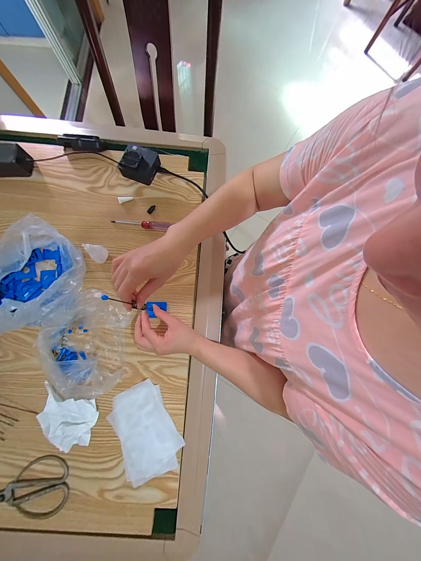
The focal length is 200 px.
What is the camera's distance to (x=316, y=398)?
10.19 inches

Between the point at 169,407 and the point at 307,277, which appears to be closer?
the point at 307,277

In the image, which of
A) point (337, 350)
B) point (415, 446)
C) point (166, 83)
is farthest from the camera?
point (166, 83)

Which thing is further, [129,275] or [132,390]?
[132,390]

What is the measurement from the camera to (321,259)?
9.72 inches

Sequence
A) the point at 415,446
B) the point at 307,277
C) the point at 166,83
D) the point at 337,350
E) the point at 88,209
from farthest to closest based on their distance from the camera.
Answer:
the point at 166,83 → the point at 88,209 → the point at 307,277 → the point at 337,350 → the point at 415,446

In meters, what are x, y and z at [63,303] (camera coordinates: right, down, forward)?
(-0.300, 0.048, 0.409)

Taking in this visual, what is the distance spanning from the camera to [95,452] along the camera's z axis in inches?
15.20

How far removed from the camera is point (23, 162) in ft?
1.555

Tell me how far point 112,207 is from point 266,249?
38.3cm

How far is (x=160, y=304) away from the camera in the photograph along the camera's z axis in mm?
439

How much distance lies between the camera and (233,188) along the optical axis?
358 millimetres

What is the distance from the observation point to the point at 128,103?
1.457 m

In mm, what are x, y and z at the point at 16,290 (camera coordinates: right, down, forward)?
(-422, 21, 435)

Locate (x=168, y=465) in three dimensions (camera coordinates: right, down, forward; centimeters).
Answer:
(-8.0, 35.4, 38.3)

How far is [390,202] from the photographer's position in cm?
18.9

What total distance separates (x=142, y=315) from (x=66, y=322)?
0.170 m

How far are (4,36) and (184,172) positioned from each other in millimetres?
2203

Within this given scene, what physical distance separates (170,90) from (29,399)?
106.0 cm

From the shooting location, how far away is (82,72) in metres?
1.405

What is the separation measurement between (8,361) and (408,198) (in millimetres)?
684

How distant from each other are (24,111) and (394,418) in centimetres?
160.8

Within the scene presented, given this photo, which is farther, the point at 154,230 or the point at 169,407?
the point at 154,230
